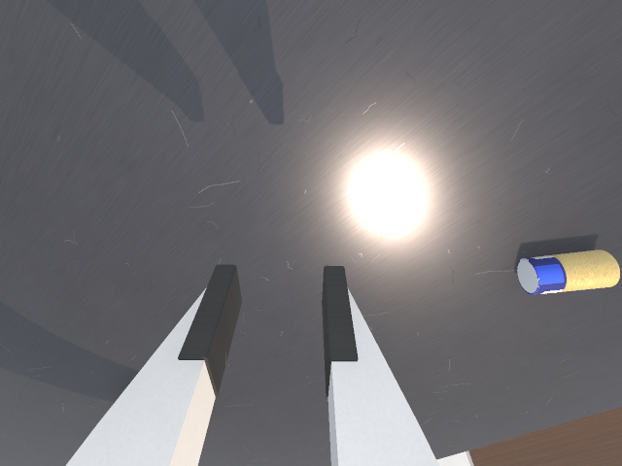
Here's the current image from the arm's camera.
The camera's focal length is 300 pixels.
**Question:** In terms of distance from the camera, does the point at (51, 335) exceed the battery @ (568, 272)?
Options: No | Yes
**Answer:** Yes

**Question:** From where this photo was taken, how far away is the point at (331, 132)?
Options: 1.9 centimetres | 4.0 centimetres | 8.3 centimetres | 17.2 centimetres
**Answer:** 17.2 centimetres

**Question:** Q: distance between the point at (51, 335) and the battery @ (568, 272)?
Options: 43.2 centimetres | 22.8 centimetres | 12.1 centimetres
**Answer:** 43.2 centimetres

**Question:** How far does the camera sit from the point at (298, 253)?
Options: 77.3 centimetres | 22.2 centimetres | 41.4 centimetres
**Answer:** 22.2 centimetres

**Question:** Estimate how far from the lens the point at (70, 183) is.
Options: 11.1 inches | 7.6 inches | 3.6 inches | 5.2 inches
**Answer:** 7.6 inches

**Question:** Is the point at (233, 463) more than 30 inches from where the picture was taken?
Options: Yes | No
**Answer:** No

